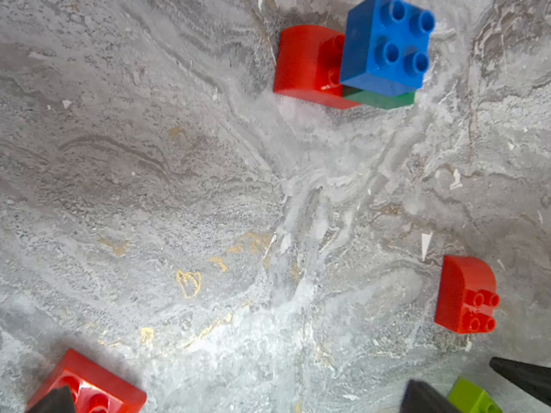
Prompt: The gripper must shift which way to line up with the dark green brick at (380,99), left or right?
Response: Right, as far as I can tell.

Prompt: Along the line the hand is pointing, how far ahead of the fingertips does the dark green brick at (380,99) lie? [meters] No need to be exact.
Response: Approx. 0.12 meters.

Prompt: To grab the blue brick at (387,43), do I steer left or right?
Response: Right, judging by the image.

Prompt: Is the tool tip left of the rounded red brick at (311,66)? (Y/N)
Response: Y

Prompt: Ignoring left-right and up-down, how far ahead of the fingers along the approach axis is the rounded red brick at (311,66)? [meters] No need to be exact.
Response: The rounded red brick at (311,66): 0.12 meters.

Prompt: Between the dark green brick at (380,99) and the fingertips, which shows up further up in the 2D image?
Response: In the 2D image, the dark green brick at (380,99) appears further up.

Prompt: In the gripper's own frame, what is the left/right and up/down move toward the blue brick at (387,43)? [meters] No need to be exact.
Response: Shift 0.06 meters right and 0.08 meters up.

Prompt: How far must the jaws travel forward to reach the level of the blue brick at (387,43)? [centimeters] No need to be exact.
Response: Around 9 centimeters forward.

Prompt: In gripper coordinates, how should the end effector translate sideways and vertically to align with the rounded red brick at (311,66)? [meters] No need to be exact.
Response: Shift 0.04 meters right and 0.07 meters up.

